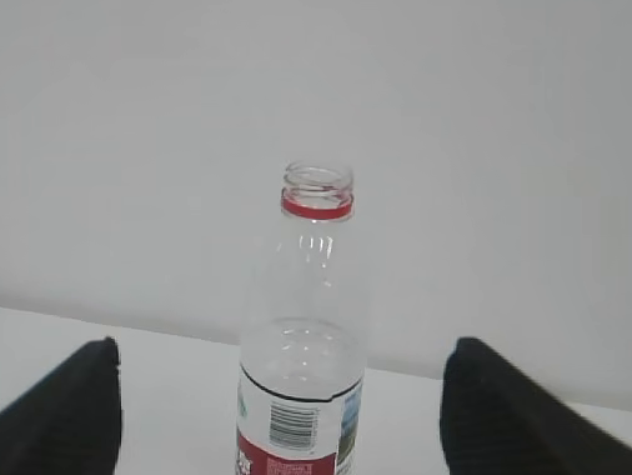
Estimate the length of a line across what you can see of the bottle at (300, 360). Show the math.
Real size ≈ 5.9 cm
Edges: (241, 357), (364, 365)
Size in the image = √((364 − 241)² + (365 − 357)²) = 123 px
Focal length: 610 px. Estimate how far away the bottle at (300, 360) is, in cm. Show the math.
Depth = focal length × real size / size in the image = 610 × 5.9 / 123 = 29.3 cm
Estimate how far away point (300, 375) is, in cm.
27.7
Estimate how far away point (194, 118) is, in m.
0.463
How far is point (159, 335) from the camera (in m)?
0.519
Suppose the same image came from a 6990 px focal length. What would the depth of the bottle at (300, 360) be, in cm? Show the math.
Depth = focal length × real size / size in the image = 6990 × 5.9 / 123 = 335.3 cm
